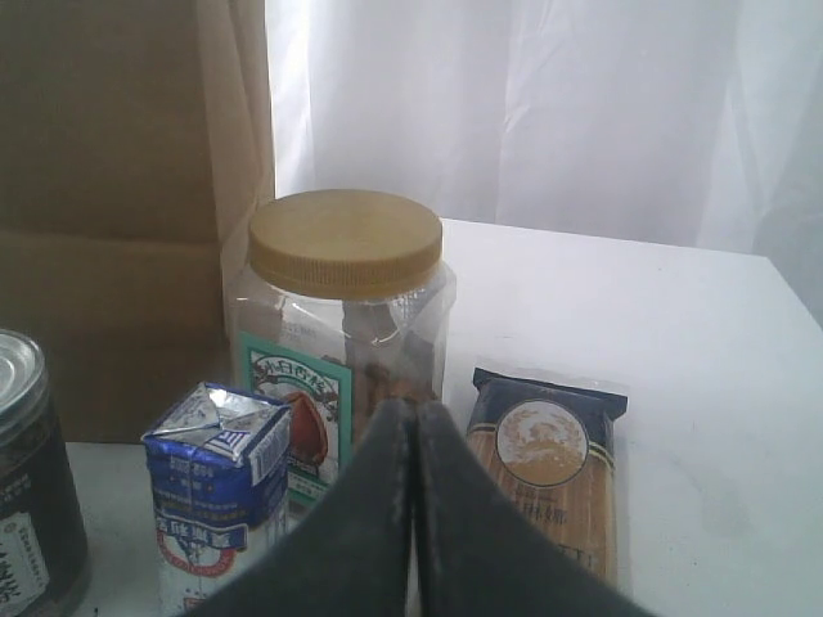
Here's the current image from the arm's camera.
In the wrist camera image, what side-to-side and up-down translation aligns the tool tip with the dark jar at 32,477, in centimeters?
Move 14.4 cm left and 8.5 cm down.

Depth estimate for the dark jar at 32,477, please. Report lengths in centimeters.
24.7 cm or so.

